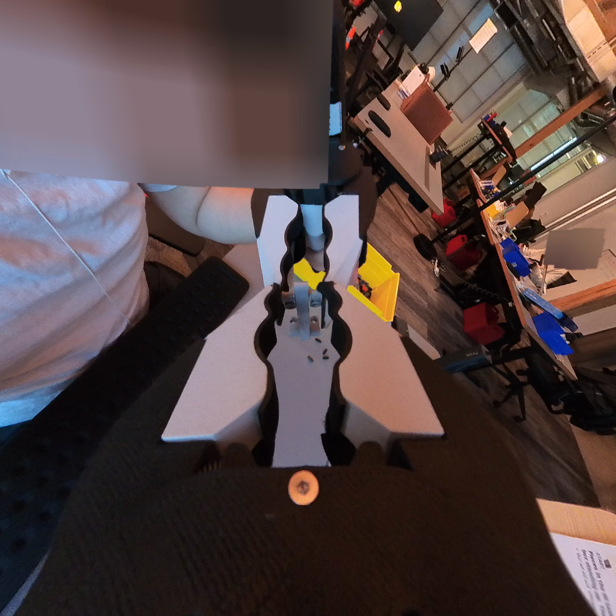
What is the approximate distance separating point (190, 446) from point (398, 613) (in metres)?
0.049

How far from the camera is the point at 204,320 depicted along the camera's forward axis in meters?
0.447

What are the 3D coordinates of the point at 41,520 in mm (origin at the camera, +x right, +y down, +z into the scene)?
(-264, 211, 256)

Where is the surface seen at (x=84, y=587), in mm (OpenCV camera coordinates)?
(-34, 42, 39)

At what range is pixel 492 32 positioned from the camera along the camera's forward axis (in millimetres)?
4044

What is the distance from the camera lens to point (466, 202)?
14.517ft

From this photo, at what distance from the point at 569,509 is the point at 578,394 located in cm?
268.5

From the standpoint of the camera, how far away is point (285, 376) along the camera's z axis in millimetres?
516

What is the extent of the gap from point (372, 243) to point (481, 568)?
2.716 meters

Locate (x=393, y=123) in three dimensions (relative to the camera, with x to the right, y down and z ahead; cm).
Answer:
(62.5, -134.8, 188.3)

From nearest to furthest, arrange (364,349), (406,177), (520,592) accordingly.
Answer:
(520,592)
(364,349)
(406,177)

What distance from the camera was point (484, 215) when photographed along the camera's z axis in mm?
3155

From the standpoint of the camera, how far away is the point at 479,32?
4080 mm

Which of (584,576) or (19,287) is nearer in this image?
(19,287)

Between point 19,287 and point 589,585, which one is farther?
point 589,585

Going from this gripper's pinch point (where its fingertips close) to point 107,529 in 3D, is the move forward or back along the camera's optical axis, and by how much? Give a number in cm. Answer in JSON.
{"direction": "back", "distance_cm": 10.5}

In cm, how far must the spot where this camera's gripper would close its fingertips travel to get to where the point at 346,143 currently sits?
13.9

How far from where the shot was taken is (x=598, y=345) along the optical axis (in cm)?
459.2

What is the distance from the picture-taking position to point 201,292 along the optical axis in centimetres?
46.6

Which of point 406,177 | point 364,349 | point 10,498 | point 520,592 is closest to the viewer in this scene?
point 520,592

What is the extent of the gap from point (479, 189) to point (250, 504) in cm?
463.6

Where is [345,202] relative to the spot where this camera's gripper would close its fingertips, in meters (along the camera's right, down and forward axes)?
(0.029, -0.063, 0.035)

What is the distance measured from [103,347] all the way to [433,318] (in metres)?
2.809

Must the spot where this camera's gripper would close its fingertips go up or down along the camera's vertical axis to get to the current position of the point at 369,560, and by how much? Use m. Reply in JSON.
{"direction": "down", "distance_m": 0.054}

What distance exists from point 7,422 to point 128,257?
0.253m

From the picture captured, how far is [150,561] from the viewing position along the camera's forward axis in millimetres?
41
